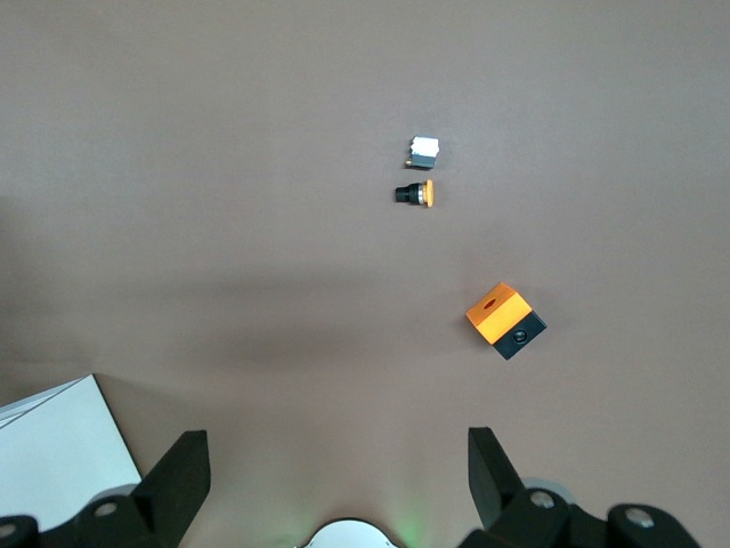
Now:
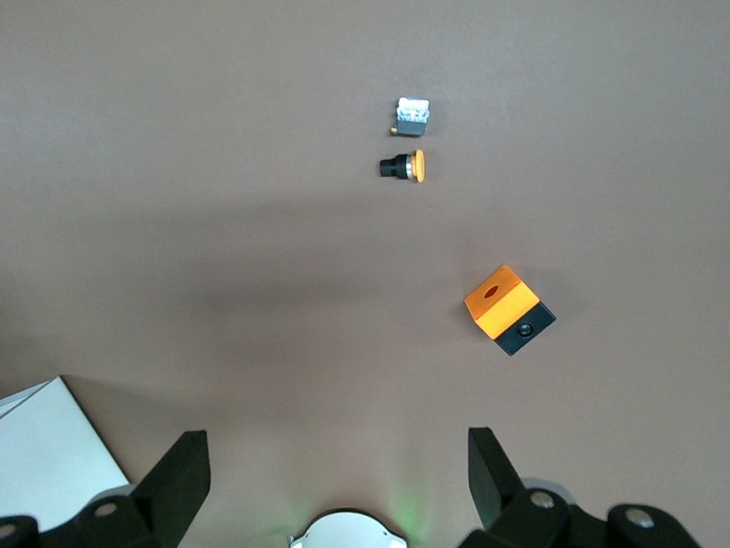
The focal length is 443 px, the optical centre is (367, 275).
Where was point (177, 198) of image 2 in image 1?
[218, 214]
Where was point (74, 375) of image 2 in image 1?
[105, 373]
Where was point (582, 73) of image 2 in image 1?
[564, 123]
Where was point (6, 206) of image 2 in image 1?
[68, 215]
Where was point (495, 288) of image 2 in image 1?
[493, 300]
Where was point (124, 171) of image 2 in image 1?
[175, 189]
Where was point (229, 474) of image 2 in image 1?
[240, 478]
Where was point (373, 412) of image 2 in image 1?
[380, 419]
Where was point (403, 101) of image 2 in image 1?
[417, 139]
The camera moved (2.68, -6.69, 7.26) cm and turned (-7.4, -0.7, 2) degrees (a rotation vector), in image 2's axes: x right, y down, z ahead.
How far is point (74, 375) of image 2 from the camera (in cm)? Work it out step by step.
Match in image 1: (105, 373)
Lens distortion: small
With the camera's turn undone = (105, 373) rotated by (7.4, 0.7, -2) degrees = (120, 323)
Shift in y = 323 - 375 = -52 px
Pixels from centre = 323 - 275 = 48 px
Depth = (focal length * move down - pixels from centre * move ahead) / shift = (443 * (-6.69) - 48 * 7.26) / (-52) = (-2963.67 - 348.48) / (-52) = -3312.15 / (-52) = 63.7 cm
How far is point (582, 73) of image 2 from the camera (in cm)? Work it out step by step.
Match in image 1: (564, 123)
Lens distortion: small
With the camera's turn undone = (564, 123) rotated by (7.4, 0.7, -2) degrees = (575, 47)
Shift in y = 47 - 73 = -26 px
Pixels from centre = 47 - 275 = -228 px
Depth = (focal length * move down - pixels from centre * move ahead) / shift = (443 * (-6.69) - (-228) * 7.26) / (-26) = (-2963.67 - (-1655.28)) / (-26) = -1308.39 / (-26) = 50.3 cm
